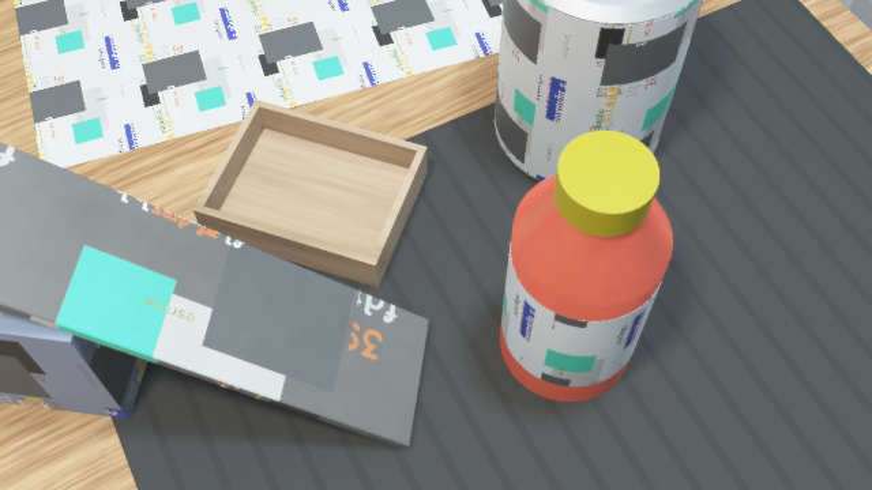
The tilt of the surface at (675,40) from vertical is 0 deg.
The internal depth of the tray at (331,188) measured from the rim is 0.6 inches.
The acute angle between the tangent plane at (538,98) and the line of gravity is 0 deg.
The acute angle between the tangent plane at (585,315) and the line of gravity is 0 deg.
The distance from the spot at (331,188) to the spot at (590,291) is 6.2 inches.
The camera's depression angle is 59 deg.
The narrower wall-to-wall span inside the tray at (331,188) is 2.2 inches.
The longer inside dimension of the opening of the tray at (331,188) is 2.9 inches.
